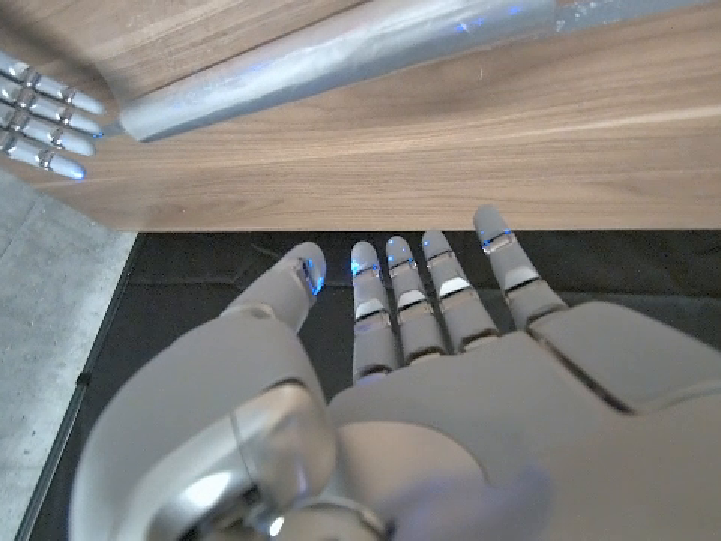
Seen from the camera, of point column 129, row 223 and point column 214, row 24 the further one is point column 129, row 223.
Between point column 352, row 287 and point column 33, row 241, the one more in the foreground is point column 352, row 287.
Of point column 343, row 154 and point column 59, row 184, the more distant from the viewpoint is point column 59, row 184.
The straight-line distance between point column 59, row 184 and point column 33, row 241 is 14.1 cm.
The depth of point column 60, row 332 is 78.1 cm.
